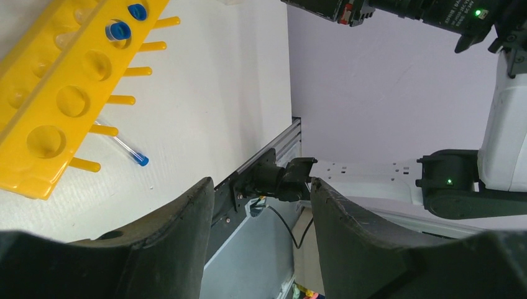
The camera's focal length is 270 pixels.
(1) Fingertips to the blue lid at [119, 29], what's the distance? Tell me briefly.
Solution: The Euclidean distance from the gripper fingertips to the blue lid at [119, 29] is 17.2cm.
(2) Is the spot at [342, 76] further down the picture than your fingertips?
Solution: No.
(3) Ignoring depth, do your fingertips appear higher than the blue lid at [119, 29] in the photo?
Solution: No.
